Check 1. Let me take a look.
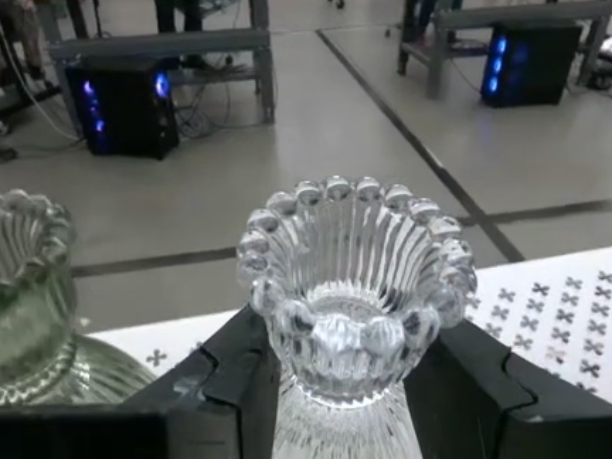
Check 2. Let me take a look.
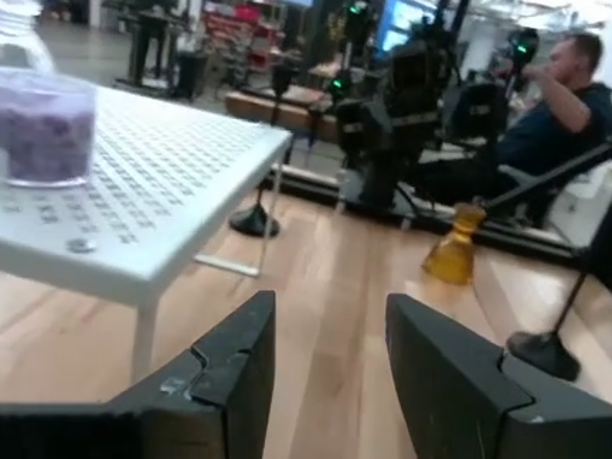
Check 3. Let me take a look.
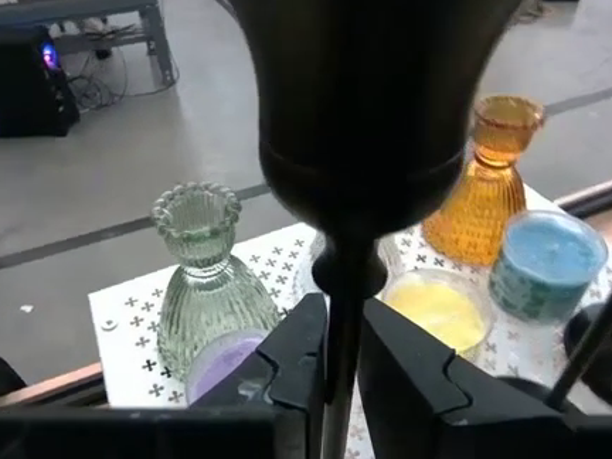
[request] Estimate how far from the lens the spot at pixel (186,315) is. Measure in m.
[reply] It's roughly 0.22 meters from the lens.
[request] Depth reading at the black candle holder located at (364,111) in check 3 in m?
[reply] Roughly 0.06 meters.
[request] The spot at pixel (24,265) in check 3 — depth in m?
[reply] I'd say 1.71 meters.
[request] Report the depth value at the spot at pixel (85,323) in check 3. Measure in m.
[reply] It's about 1.52 meters away.
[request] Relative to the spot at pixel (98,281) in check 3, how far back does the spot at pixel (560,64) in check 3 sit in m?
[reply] Something like 1.24 meters.
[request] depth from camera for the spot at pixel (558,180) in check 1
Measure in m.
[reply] It's about 2.16 meters away.
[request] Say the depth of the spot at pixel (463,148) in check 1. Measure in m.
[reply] It's 2.44 meters away.
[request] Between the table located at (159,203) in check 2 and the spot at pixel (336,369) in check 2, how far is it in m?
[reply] Looks like 0.23 meters.
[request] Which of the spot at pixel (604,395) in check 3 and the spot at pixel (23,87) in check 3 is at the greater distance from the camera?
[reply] The spot at pixel (23,87) in check 3 sits farther back.
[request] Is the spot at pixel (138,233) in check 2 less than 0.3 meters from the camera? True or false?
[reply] True
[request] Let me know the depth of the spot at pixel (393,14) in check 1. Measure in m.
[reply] Roughly 4.71 meters.
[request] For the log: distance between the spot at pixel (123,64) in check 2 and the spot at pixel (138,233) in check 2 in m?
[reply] Around 4.31 meters, point to point.
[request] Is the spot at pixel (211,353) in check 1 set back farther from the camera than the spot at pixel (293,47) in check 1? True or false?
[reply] False
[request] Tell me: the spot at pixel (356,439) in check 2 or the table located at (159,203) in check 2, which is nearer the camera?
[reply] Going with the table located at (159,203) in check 2.
